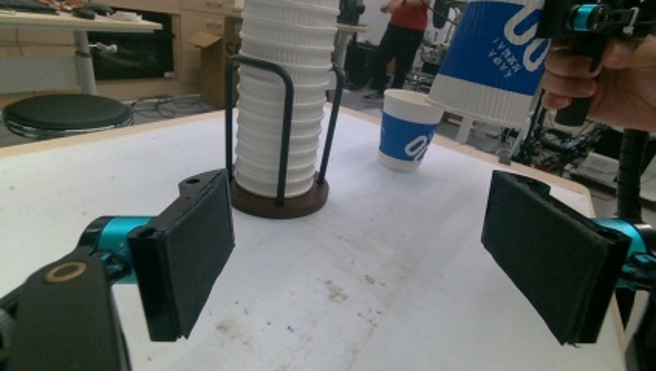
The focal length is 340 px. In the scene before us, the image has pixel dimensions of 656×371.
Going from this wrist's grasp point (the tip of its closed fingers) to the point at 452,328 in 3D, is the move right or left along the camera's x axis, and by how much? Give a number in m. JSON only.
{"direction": "right", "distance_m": 0.072}

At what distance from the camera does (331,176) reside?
39.2 centimetres

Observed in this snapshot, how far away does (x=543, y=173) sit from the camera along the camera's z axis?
54.7 cm

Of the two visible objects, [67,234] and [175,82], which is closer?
[67,234]

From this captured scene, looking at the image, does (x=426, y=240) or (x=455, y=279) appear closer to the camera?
(x=455, y=279)

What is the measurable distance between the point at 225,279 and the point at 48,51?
217.5 centimetres

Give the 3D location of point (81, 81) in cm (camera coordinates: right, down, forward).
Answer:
(-122.0, -51.4, 164.2)

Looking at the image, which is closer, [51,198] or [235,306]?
[235,306]

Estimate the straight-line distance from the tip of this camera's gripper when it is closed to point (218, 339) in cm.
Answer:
12.9

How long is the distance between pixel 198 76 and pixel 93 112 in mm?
1972

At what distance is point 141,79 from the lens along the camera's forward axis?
249.7 centimetres

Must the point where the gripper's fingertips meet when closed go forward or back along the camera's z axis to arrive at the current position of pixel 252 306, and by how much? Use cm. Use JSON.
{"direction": "forward", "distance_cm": 9.6}

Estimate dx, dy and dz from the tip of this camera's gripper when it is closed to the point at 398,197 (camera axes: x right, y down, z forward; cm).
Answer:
(6.8, 0.6, 26.1)

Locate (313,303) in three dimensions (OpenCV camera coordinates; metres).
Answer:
(-0.010, 0.078, 0.219)

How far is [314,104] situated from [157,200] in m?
0.162

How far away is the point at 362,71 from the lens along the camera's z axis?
12.112 feet

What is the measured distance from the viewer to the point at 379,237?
29.9 cm

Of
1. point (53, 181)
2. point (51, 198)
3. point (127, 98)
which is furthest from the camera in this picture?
point (127, 98)

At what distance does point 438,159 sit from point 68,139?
1.555ft

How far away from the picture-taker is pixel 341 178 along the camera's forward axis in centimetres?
39.3

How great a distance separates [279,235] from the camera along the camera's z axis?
10.98 inches

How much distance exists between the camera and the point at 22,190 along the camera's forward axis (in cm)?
27.6

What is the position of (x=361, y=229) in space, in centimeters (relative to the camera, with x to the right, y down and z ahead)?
(3.0, 4.0, 30.6)

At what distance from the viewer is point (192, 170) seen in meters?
0.353

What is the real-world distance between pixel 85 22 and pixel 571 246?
1.576 m

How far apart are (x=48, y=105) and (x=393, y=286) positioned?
1.226 meters

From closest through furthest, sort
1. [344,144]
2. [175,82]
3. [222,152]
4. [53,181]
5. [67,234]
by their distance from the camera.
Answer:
[67,234] → [53,181] → [222,152] → [344,144] → [175,82]
